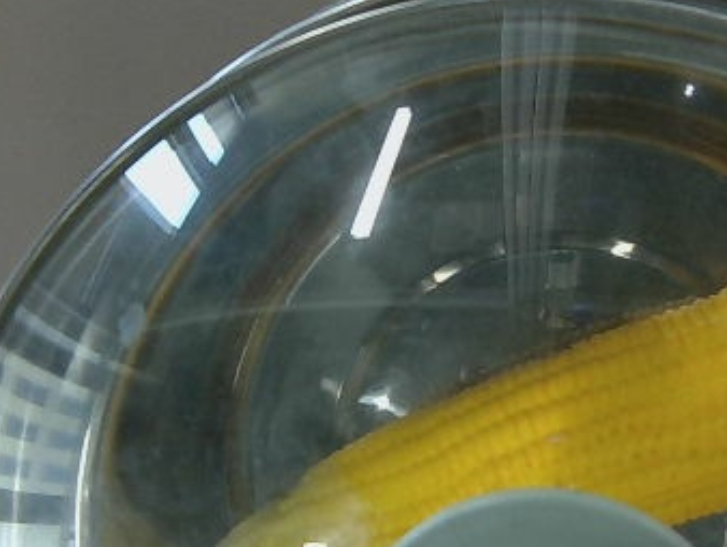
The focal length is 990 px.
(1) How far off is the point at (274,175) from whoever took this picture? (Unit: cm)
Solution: 23.4 cm
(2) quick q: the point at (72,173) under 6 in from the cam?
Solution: no
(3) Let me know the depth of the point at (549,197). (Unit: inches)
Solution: 10.4 in
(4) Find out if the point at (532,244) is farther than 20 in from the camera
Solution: no
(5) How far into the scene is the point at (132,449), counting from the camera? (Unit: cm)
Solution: 24.0 cm
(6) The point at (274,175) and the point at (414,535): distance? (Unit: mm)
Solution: 102 mm
